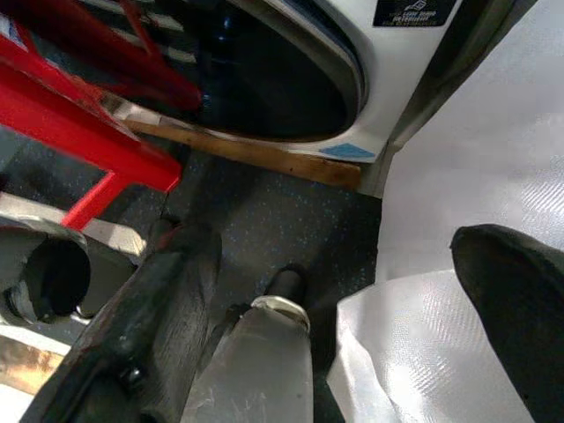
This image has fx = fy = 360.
true distance the point at column 38, row 295 to the point at column 270, row 307 = 21.1 centimeters.
pixel of the dark speckled floor = column 265, row 221
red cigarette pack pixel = No red cigarette pack in view.
the point at column 179, row 261 z-depth = 7.1 centimeters.
